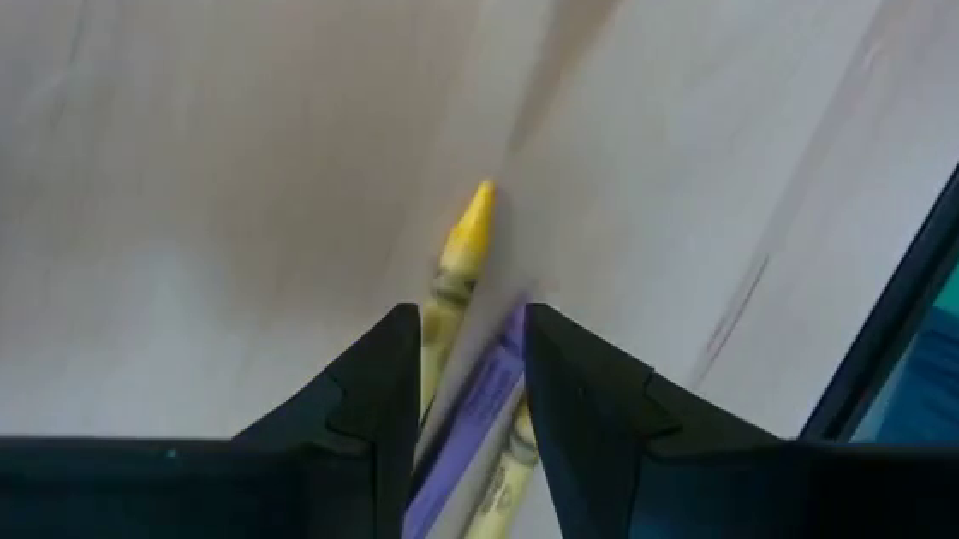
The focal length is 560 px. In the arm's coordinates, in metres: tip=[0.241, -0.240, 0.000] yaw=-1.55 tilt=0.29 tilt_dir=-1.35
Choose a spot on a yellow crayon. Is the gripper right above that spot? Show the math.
Yellow crayon: pixel (470, 233)
Going straight down, the gripper lands at: (468, 320)
Gap right in the picture ~ -0.001 m
Gap up in the picture ~ 0.019 m
Picture right, in the arm's axes = (cos(yaw), sin(yaw)) = (cos(-1.55), sin(-1.55)) = (0.021, -1.000)
Picture up, in the arm's axes = (-sin(yaw), cos(yaw)) = (1.000, 0.021)
Move = gap right * picture right + gap up * picture up = -0.001 * (0.021, -1.000) + 0.019 * (1.000, 0.021) = (0.019, 0.001) m
New position = tip + move = (0.241, -0.240) + (0.019, 0.001) = (0.260, -0.239) m
Distance to move = sqrt(0.019**2 + 0.001**2) = 0.019 m
Lined up (within 0.02 m)? 0.019 < 0.02, so yes
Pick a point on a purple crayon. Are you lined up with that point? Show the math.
Purple crayon: pixel (500, 367)
Going straight down, the gripper lands at: (468, 320)
Gap right in the picture ~ 0.008 m
Gap up in the picture ~ -0.012 m
Picture right, in the arm's axes = (cos(yaw), sin(yaw)) = (cos(-1.55), sin(-1.55)) = (0.021, -1.000)
Picture up, in the arm's axes = (-sin(yaw), cos(yaw)) = (1.000, 0.021)
Move = gap right * picture right + gap up * picture up = 0.008 * (0.021, -1.000) + (-0.012) * (1.000, 0.021) = (-0.012, -0.008) m
New position = tip + move = (0.241, -0.240) + (-0.012, -0.008) = (0.229, -0.248) m
Distance to move = sqrt((-0.012)**2 + (-0.008)**2) = 0.014 m
Lined up (within 0.02 m)? 0.014 < 0.02, so yes
